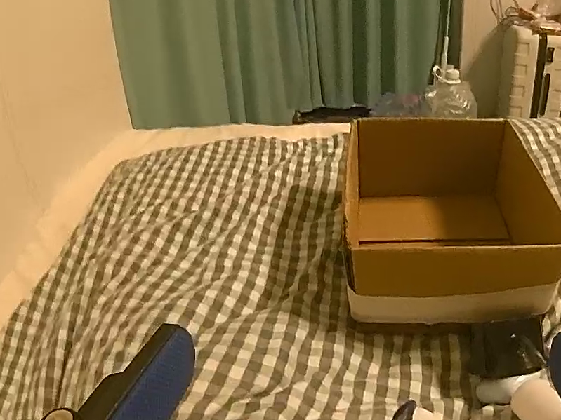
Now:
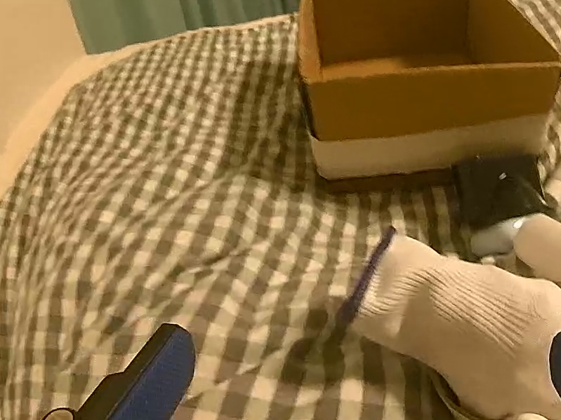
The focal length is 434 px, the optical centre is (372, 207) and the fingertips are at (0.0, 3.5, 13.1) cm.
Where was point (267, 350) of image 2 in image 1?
out of view
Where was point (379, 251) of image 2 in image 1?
out of view
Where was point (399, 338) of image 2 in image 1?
out of view
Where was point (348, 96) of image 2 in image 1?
[384, 262]
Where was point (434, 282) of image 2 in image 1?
out of view
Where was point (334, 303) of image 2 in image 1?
out of view
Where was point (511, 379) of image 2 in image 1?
out of view
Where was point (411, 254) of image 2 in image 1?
out of view
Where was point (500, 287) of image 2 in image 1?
out of view
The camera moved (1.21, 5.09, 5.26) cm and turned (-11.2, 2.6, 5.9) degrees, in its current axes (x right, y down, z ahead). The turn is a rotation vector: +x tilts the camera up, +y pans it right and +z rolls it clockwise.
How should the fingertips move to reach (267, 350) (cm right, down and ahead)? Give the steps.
In image 1: out of view, so can't triangulate
Estimated depth ≈ 17.8 cm
Right of the camera ≈ -4.5 cm
Down from the camera ≈ 6.3 cm
From the fingertips = (right, down, depth) - fingertips = (-4.5, 6.3, 17.8) - (0.0, 3.5, 13.1) = (-4.5, 2.8, 4.7) cm
Between the fingers? no
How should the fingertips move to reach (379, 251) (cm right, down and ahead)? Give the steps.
In image 1: out of view, so can't triangulate
Estimated depth ≈ 16.4 cm
Right of the camera = (x - centre x) × depth / focal length = (379 - 372) × 16.4 / 434 = 0.3 cm
Down from the camera = (y - centre y) × depth / focal length = (251 - 207) × 16.4 / 434 = 1.7 cm
From the fingertips = (right, down, depth) - fingertips = (0.3, 1.7, 16.4) - (0.0, 3.5, 13.1) = (0.3, -1.8, 3.3) cm
Between the fingers? no
